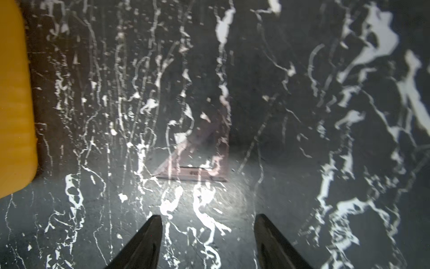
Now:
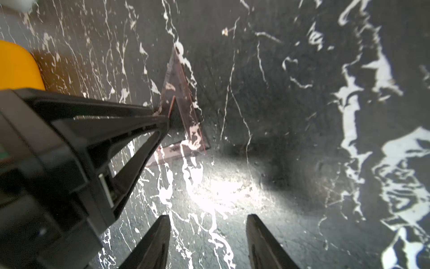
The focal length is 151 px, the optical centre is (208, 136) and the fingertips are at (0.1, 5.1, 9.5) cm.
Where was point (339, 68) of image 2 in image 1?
[328, 152]
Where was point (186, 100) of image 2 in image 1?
[217, 134]
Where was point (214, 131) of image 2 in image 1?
[234, 165]
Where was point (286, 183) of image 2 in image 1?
[278, 215]
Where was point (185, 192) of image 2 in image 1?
[190, 208]
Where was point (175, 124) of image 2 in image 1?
[199, 149]
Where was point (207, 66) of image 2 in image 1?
[244, 115]
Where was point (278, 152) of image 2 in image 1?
[279, 193]
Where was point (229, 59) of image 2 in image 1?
[262, 118]
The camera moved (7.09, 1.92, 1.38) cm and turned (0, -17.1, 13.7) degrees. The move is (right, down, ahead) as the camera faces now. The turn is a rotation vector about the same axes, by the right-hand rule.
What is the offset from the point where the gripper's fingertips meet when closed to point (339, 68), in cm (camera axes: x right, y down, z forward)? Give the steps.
In image 1: (328, 152)
Lens distortion: small
Corrected for the turn = (328, 152) rotated by (0, 17.1, -13.7) degrees = (429, 111)
Parallax in x = 429 - 339 = 90 px
Pixels from centre = 429 - 208 = 221 px
Depth = (focal length * move right - pixels from centre * move ahead) / parallax = (151 * 7.09 - 221 * 1.38) / 90 = (1070.59 - 304.98) / 90 = 765.61 / 90 = 8.5 cm
Right of the camera ≈ 7.4 cm
Down from the camera ≈ -3.6 cm
Offset = (right, down, depth) - fingertips = (7.4, -3.6, 8.5) - (0.1, 5.1, 9.5) = (7.3, -8.7, -1.0) cm
Between the fingers? no
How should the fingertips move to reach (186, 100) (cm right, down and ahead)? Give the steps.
In image 1: (217, 134)
Lens distortion: small
Corrected for the turn = (217, 134) rotated by (0, 17.1, -13.7) degrees = (263, 126)
Parallax in x = 263 - 186 = 77 px
Pixels from centre = 263 - 208 = 55 px
Depth = (focal length * move right - pixels from centre * move ahead) / parallax = (151 * 7.09 - 55 * 1.38) / 77 = (1070.59 - 75.9) / 77 = 994.69 / 77 = 12.9 cm
Right of the camera ≈ -1.9 cm
Down from the camera ≈ -2.8 cm
Offset = (right, down, depth) - fingertips = (-1.9, -2.8, 12.9) - (0.1, 5.1, 9.5) = (-2.0, -7.9, 3.4) cm
Between the fingers? no
